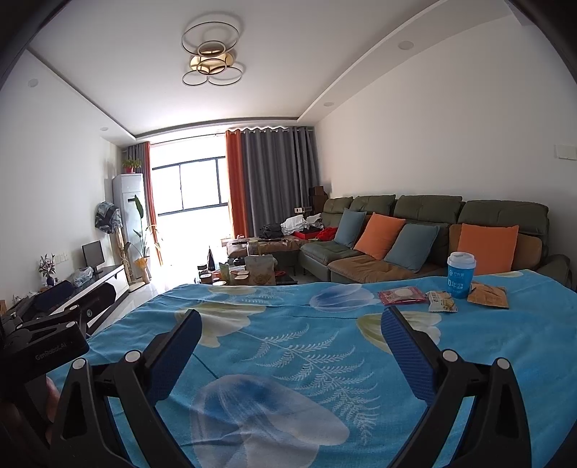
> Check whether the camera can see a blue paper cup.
Yes.
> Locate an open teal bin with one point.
This photo doesn't show any open teal bin.
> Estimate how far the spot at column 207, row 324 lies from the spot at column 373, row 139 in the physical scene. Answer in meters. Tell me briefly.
Roughly 2.68 m.
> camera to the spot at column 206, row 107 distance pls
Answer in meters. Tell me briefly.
2.50 m from the camera.
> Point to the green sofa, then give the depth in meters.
column 440, row 240, 1.28 m
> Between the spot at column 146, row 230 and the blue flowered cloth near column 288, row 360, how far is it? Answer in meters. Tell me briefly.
About 3.71 m, straight-line.
